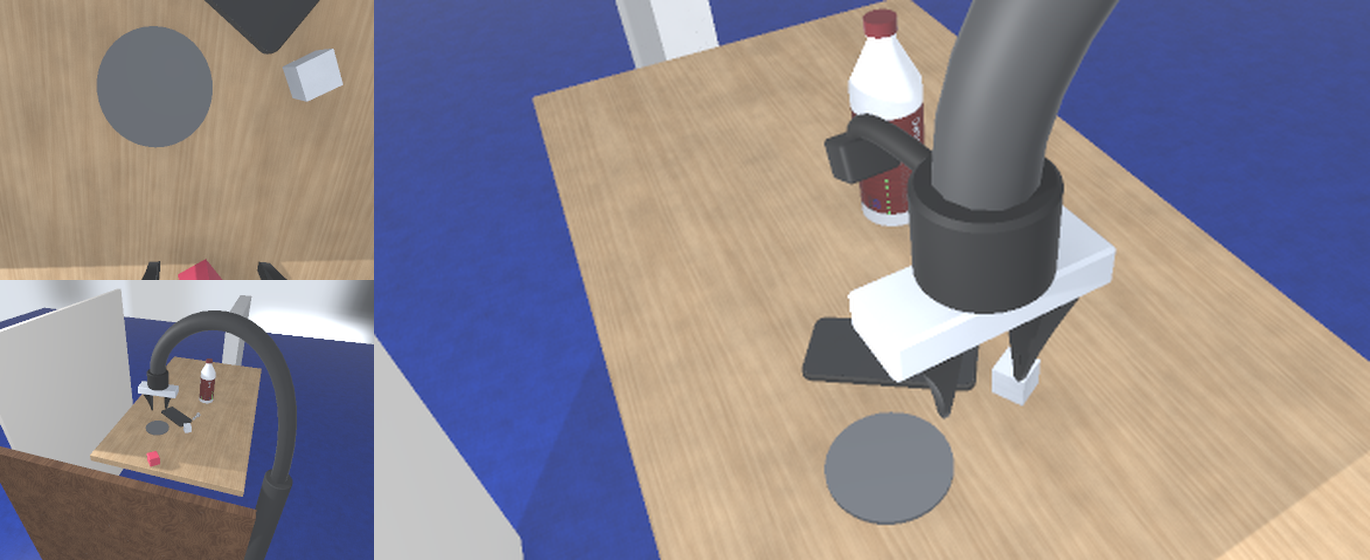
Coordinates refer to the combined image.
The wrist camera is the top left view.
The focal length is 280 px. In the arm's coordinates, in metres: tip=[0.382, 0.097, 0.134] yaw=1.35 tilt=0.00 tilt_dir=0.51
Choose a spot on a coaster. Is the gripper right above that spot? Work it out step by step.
Coaster: pixel (154, 87)
Where the gripper would land: (192, 170)
Offset right in the picture: about -0.033 m
Offset up in the picture: about 0.075 m
Picture right, in the arm's axes = (cos(yaw), sin(yaw)) = (cos(1.35), sin(1.35)) = (0.219, 0.976)
Picture up, in the arm's axes = (-sin(yaw), cos(yaw)) = (-0.976, 0.219)
Move = offset right * picture right + offset up * picture up = -0.033 * (0.219, 0.976) + 0.075 * (-0.976, 0.219) = (-0.080, -0.016) m
New position = tip + move = (0.382, 0.097) + (-0.080, -0.016) = (0.302, 0.081) m
Distance to move = sqrt((-0.080)^2 + (-0.016)^2) = 0.082 m
Lined up (within 0.02 m)? 0.082 >= 0.02, so no
